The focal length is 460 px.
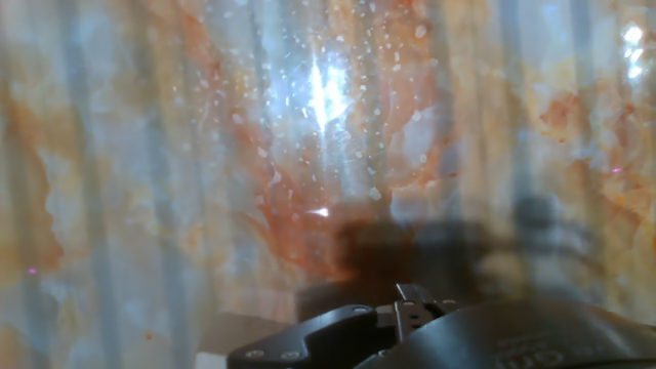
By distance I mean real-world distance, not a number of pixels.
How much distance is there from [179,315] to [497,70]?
0.838 feet

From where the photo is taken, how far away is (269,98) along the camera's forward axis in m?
0.29

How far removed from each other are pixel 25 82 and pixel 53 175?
6.1 cm

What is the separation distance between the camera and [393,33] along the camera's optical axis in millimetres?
290

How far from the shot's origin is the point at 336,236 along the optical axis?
29.8 cm

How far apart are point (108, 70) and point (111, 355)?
182 millimetres

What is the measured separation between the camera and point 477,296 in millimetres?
302

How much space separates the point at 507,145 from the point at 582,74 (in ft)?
0.21

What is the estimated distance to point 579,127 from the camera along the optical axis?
0.29 metres

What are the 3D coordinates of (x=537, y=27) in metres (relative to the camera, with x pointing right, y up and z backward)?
(0.127, 0.100, -0.291)

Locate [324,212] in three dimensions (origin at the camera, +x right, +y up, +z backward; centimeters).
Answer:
(-0.7, -1.7, -29.7)

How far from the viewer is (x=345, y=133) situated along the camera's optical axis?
11.58 inches

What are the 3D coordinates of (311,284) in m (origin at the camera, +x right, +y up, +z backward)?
(-0.015, -0.063, -0.300)

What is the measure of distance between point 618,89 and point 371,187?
6.59 inches

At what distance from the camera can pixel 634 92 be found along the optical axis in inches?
11.58

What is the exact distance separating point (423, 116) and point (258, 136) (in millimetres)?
105

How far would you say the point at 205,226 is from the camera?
29.7cm

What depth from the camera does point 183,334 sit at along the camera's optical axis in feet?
0.99
